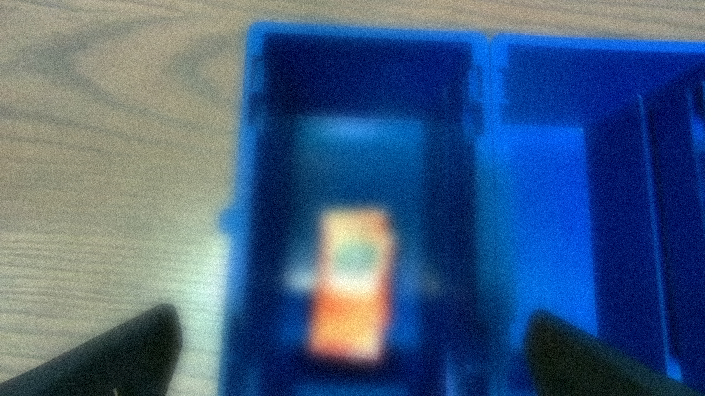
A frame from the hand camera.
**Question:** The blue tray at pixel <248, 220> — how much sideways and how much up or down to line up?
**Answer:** 3.8cm left / 0.9cm up

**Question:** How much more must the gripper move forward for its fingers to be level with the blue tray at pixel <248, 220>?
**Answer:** 4.1cm

